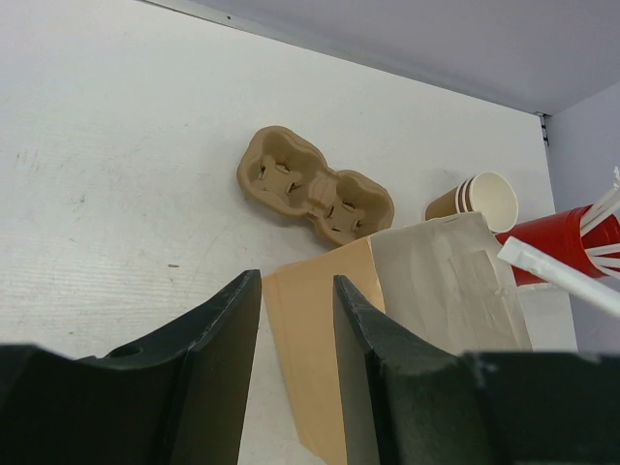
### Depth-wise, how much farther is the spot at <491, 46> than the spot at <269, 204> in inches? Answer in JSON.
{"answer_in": 6.6}

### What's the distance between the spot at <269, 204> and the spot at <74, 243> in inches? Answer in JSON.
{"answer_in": 8.7}

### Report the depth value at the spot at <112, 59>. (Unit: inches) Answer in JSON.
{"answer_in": 18.7}

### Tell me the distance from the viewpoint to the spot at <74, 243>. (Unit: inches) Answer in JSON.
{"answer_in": 16.4}

